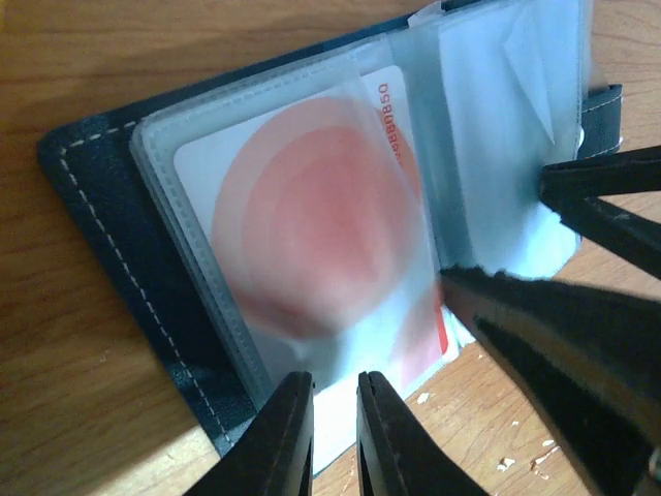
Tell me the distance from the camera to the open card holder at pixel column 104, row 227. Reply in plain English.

That's 0.074 metres.

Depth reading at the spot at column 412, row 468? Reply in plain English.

It's about 0.055 metres away.

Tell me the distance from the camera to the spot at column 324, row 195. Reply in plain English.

0.086 metres from the camera.

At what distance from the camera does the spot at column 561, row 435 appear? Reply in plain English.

0.094 metres or so.

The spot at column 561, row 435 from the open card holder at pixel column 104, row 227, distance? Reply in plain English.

Straight line: 0.109 metres.

